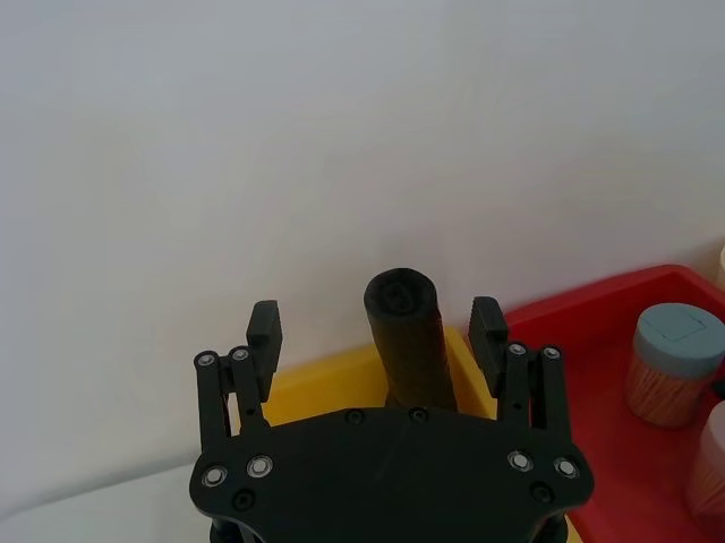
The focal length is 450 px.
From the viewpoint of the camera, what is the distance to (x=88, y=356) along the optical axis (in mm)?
342

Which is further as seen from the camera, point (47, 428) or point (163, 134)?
point (47, 428)

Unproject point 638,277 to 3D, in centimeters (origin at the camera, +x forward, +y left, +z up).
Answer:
(35.5, -22.2, -0.4)

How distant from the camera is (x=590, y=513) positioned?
232 mm

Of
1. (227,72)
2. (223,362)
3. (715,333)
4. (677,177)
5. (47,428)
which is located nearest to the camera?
(223,362)

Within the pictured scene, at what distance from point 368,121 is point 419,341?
5.25 inches

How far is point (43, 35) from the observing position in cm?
22.3

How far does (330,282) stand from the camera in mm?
334

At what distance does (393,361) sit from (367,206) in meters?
0.10

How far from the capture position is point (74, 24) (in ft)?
0.73

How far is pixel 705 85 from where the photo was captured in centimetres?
28.8

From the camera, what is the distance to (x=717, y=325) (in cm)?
28.3

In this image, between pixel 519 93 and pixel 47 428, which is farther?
pixel 47 428

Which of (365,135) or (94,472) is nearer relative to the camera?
(365,135)

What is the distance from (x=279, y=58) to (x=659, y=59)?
0.759 feet

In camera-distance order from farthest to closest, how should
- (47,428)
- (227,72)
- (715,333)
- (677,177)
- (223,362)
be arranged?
(47,428), (677,177), (715,333), (227,72), (223,362)

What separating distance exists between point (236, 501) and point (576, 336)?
1.121ft

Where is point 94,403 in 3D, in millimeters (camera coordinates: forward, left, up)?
(371, 224, -109)

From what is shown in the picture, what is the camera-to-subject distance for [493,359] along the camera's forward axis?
0.15m

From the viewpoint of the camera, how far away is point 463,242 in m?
0.33

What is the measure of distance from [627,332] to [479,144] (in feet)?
0.74

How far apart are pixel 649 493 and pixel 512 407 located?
246mm

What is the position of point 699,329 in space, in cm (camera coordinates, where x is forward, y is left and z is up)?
(28.6, -21.9, -3.7)
